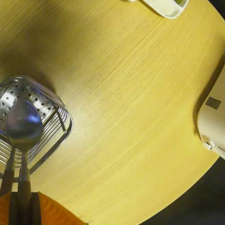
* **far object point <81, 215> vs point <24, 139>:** Point <81, 215>.
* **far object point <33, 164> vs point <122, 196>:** Point <122, 196>.
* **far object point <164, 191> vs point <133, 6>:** Point <164, 191>.
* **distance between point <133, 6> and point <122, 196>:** 38.6 cm.
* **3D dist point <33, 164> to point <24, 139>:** 12.3 cm.
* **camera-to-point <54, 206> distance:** 10.3 cm.
